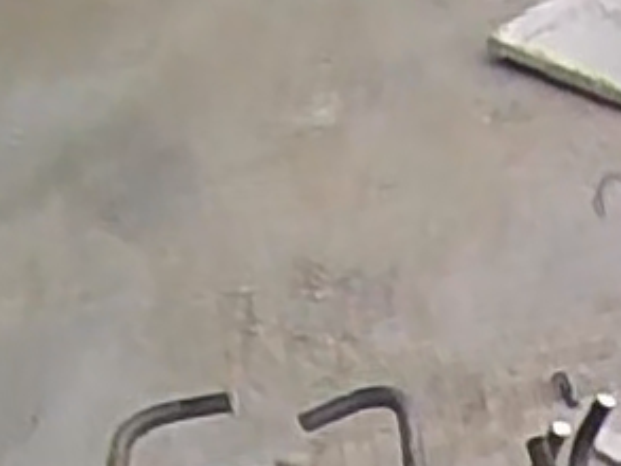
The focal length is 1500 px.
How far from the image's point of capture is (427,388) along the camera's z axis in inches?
31.12

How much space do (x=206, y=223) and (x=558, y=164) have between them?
0.747 ft

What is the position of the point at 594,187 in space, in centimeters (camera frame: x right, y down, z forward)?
(17.9, -2.9, 94.0)

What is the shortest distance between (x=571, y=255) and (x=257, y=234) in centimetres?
19.4

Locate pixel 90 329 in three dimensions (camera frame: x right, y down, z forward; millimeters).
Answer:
(-121, 54, 857)

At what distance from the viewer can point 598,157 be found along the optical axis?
0.966m

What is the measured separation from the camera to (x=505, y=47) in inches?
41.87

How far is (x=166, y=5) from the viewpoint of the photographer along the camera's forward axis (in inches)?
46.24

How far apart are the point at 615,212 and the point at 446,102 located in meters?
0.177

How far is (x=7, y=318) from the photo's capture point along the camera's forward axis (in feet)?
2.911

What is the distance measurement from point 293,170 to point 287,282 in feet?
0.443

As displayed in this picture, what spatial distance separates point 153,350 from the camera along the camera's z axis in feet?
2.763

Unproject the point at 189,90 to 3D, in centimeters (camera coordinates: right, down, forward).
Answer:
(-8.4, -10.1, 109.3)

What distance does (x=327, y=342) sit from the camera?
2.732ft

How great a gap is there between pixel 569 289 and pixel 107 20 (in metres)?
0.466

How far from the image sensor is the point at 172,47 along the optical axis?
44.72 inches

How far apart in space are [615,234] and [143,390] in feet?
0.973

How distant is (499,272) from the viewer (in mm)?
882
